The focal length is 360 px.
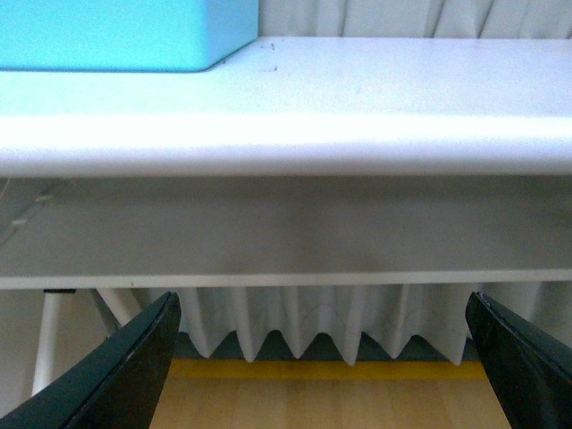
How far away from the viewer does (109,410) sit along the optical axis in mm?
68

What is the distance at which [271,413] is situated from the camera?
0.785m

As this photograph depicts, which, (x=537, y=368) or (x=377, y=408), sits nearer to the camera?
(x=537, y=368)

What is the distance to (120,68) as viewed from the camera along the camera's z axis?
0.881 ft

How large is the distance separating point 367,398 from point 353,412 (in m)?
0.047

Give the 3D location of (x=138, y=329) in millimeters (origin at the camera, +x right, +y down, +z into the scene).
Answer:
(-33, 25, 80)

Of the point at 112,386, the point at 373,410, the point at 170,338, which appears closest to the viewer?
the point at 112,386

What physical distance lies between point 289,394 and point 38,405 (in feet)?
2.755

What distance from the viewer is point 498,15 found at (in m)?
0.528

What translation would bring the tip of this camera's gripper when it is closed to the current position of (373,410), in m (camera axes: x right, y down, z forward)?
(0.186, 0.404, 0.687)

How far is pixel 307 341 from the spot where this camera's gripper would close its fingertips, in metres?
0.800

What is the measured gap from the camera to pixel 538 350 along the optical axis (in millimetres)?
74

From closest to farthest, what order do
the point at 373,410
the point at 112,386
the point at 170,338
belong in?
1. the point at 112,386
2. the point at 170,338
3. the point at 373,410

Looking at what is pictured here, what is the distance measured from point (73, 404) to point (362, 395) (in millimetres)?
863

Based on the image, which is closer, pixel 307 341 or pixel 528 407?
pixel 528 407

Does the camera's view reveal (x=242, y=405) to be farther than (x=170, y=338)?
Yes

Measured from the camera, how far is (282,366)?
0.853 metres

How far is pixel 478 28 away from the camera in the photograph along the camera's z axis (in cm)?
54.7

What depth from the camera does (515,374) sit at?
0.081m

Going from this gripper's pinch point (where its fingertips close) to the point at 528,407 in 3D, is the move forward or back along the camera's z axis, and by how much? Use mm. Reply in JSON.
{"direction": "back", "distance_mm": 24}

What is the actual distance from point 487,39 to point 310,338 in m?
0.684

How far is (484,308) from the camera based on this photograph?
9.1 centimetres

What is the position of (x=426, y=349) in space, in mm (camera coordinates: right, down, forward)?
(345, 319, 868)

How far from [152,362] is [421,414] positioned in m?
0.867

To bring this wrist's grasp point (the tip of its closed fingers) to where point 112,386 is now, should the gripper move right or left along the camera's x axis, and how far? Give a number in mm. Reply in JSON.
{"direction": "left", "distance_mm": 42}

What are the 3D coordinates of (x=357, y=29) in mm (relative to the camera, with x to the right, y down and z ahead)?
(111, -292, 543)

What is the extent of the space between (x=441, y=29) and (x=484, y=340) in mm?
578
